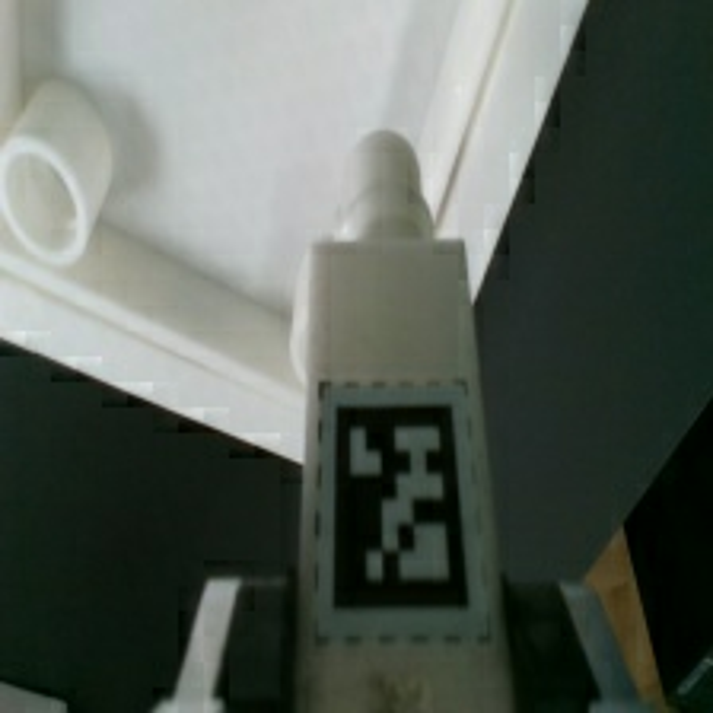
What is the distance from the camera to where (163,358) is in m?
0.22

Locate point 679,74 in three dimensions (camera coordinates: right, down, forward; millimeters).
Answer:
(123, -60, 196)

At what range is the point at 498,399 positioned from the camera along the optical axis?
0.27 metres

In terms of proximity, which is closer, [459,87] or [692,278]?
[459,87]

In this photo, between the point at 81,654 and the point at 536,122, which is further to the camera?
the point at 81,654

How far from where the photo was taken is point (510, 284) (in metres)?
0.24

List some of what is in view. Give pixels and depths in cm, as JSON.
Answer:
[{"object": "corner socket", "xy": [55, 176], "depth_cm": 20.5}]

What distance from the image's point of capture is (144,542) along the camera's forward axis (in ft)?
1.06

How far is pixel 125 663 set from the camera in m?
0.39

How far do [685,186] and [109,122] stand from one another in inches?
9.51

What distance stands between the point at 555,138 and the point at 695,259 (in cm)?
8.0

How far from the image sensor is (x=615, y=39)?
0.19m

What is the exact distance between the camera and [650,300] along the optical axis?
0.24 metres

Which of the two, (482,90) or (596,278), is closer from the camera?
(482,90)

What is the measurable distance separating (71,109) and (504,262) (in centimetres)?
18.5

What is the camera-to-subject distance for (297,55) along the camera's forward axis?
0.19 m

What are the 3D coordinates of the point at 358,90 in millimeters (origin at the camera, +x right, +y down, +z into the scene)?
(-1, -58, 198)

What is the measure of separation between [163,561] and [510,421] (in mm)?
227
